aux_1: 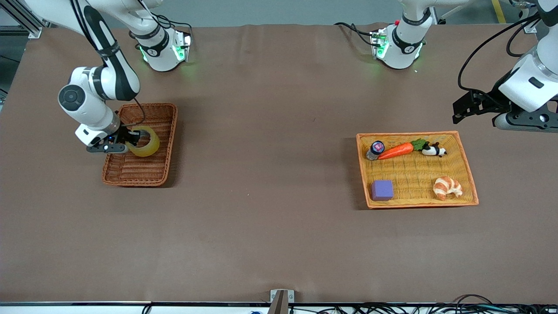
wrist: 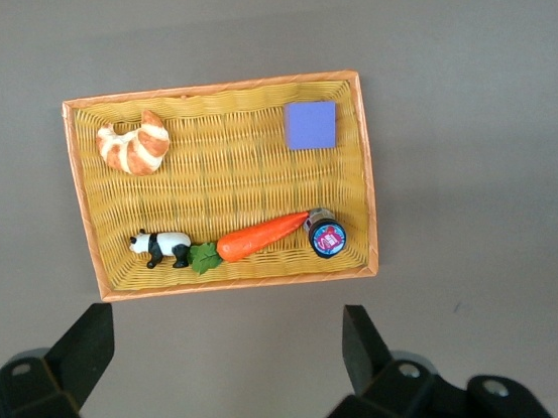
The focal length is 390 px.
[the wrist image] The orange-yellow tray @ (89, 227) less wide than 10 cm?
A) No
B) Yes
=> A
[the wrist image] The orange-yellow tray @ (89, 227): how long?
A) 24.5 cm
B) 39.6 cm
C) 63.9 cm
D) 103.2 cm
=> B
